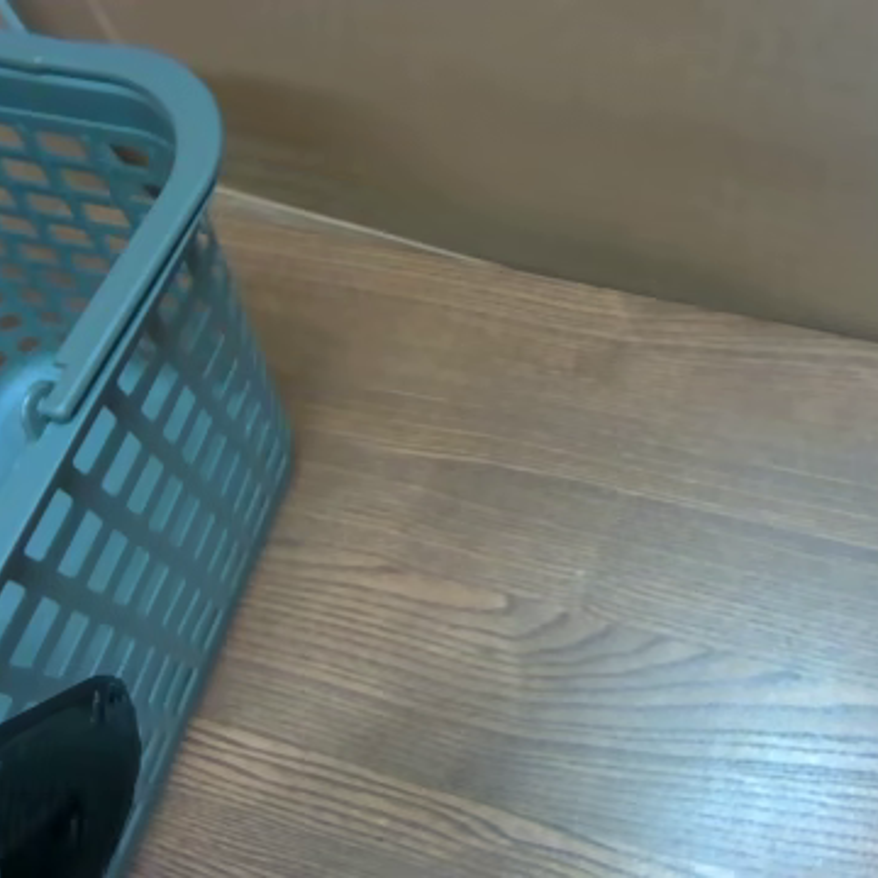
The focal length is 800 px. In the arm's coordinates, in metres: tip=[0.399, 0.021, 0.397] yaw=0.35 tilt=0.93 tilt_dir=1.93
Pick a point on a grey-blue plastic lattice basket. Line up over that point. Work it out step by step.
Grey-blue plastic lattice basket: at (42, 557)
Spot straight below the gripper: (543, 822)
Gap right in the image ≈ -0.187 m
Gap up in the image ≈ 0.081 m
Image right, in the arm's axes = (cos(yaw), sin(yaw)) = (cos(0.35), sin(0.35)) = (0.939, 0.343)
Image up, in the arm's axes = (-sin(yaw), cos(yaw)) = (-0.343, 0.939)
Move = gap right * image right + gap up * image up = -0.187 * (0.939, 0.343) + 0.081 * (-0.343, 0.939) = (-0.203, 0.012) m
New position = tip + move = (0.399, 0.021) + (-0.203, 0.012) = (0.196, 0.033) m
Distance to move = sqrt((-0.203)^2 + 0.012^2) = 0.203 m
Already lined up (within 0.02 m)? 0.203 >= 0.02, so no
